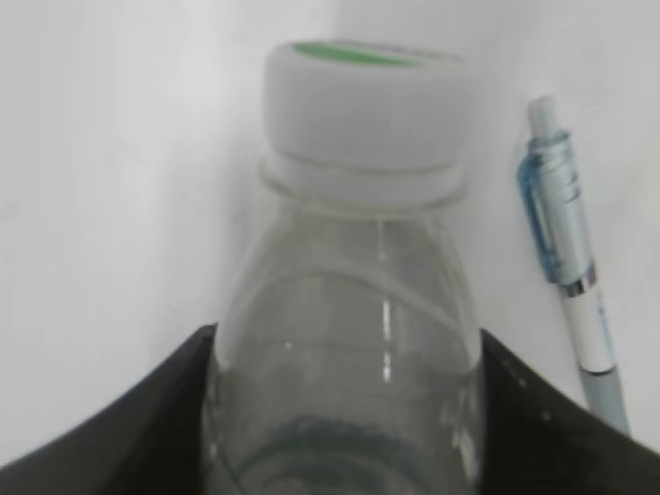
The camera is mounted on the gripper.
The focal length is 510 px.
Camera-to-surface at (570, 410) range? Around 8.3 centimeters.
Taking depth into account, what's the distance between the surface at (642, 373) and the surface at (170, 190)? Around 17.7 centimeters.
In terms of depth, which comes first from the camera: the surface at (90, 198) or the surface at (642, 373)? The surface at (90, 198).
For this image, determine the depth of the surface at (170, 190). Around 15.8 centimeters.
Estimate depth: the surface at (591, 248). Around 16.6 centimeters.
